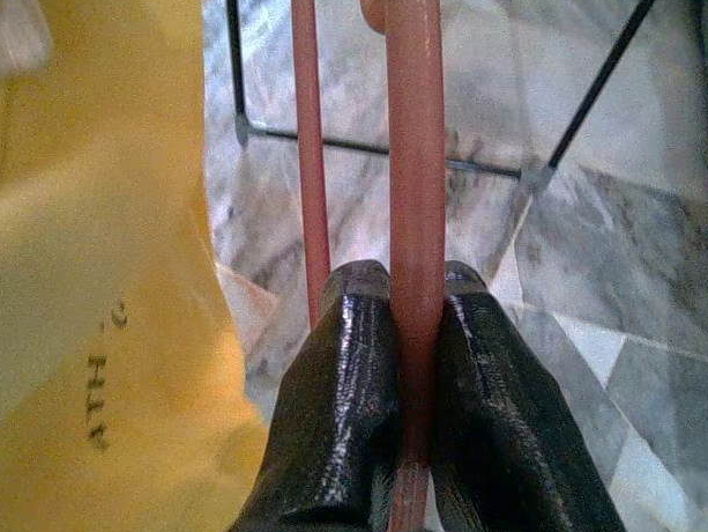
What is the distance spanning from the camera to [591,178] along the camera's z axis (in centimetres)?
93.5

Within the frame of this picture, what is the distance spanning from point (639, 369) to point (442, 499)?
943mm

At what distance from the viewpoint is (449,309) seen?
71 millimetres

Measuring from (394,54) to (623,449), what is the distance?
3.071ft

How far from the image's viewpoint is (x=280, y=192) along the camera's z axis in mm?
862

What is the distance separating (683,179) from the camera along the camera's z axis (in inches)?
37.52

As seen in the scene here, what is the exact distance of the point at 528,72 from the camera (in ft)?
3.235

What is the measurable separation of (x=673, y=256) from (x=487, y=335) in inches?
40.85

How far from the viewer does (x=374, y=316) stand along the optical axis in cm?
7.0

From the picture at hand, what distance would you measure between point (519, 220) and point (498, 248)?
0.240ft

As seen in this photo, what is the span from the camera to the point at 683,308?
0.886 metres

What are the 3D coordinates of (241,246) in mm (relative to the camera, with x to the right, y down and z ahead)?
(-199, -35, 829)

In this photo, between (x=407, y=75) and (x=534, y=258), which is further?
(x=534, y=258)

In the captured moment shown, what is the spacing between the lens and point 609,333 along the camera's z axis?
2.819 ft

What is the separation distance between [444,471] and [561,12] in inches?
48.34

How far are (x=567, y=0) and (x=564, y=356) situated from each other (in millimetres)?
796

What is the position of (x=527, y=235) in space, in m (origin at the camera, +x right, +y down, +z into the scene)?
(0.328, -0.059, 0.891)

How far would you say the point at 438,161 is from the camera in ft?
0.234

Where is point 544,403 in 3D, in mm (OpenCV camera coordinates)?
(25, 18, 61)

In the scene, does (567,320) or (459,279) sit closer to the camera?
(459,279)

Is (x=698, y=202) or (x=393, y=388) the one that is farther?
(x=698, y=202)
